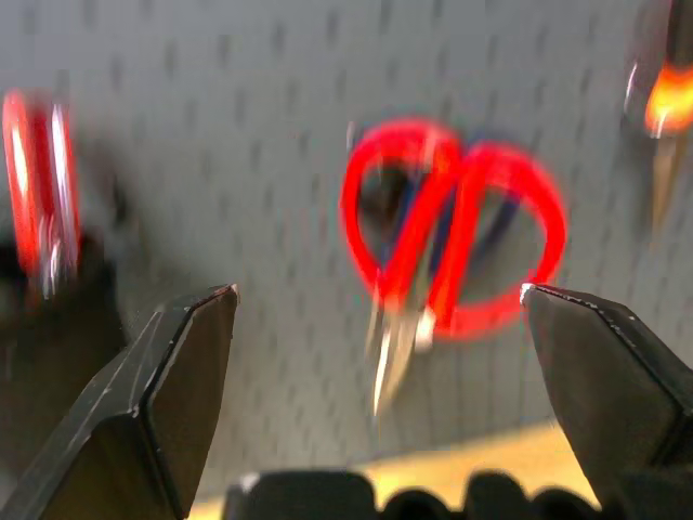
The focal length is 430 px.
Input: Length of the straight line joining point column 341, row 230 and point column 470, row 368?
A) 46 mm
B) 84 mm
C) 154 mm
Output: C)
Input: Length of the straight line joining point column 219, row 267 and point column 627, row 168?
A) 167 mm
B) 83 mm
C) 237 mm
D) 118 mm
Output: C)
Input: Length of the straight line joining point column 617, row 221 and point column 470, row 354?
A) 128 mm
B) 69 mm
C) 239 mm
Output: A)
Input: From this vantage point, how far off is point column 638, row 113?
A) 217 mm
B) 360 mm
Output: A)
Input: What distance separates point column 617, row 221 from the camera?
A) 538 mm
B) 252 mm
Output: B)
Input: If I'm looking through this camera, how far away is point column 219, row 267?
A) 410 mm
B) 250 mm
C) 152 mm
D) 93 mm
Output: B)
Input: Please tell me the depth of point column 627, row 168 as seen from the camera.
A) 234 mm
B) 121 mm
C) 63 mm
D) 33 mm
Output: A)
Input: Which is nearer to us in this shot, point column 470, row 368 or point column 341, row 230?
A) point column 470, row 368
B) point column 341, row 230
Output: B)
